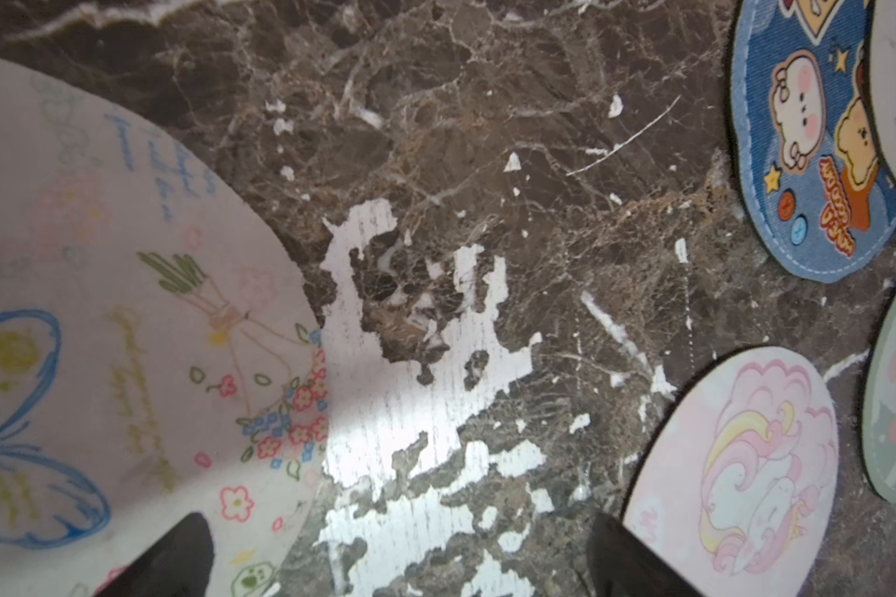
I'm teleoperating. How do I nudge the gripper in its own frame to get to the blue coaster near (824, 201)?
Right: 22.2 cm, up: 4.4 cm and forward: 14.4 cm.
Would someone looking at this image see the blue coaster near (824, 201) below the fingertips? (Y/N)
N.
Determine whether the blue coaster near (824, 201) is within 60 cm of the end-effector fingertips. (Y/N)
Y.
